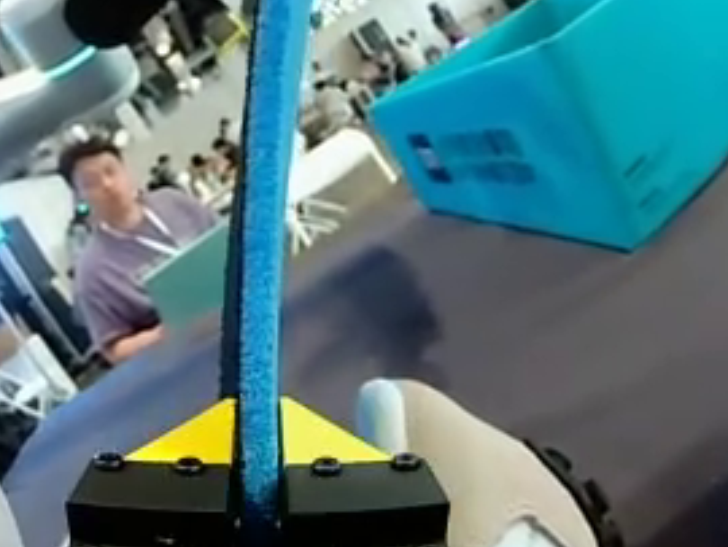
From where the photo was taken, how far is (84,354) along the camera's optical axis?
466.5cm

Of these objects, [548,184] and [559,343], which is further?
[548,184]

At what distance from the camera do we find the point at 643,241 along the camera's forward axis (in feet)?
1.06

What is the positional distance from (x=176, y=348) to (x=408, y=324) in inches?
17.15

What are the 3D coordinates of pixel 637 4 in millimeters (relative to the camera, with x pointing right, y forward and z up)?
(177, 294, 156)

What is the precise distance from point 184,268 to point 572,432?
3.895 feet

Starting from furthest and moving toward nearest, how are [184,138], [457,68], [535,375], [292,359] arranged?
[184,138], [457,68], [292,359], [535,375]

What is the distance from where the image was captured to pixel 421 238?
0.60 m

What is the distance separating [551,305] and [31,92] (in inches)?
21.20

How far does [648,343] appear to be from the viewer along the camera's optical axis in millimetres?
253

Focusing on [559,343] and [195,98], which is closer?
[559,343]

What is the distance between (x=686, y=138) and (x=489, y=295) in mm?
174

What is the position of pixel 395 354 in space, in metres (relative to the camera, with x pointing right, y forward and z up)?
(0.023, 0.404, -0.058)

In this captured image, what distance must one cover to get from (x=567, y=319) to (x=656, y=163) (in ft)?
0.36

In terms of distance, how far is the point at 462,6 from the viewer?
6.88 metres

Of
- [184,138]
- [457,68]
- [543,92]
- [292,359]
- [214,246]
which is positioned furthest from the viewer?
[184,138]

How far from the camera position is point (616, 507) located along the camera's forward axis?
7.37 inches

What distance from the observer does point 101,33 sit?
1.239 feet

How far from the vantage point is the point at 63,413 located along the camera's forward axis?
765mm

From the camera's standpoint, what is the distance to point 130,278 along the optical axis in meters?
1.58

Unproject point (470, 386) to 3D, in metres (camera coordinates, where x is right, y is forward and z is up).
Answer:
(0.061, 0.316, -0.065)

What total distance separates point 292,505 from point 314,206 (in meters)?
2.27

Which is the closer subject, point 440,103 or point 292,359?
point 440,103
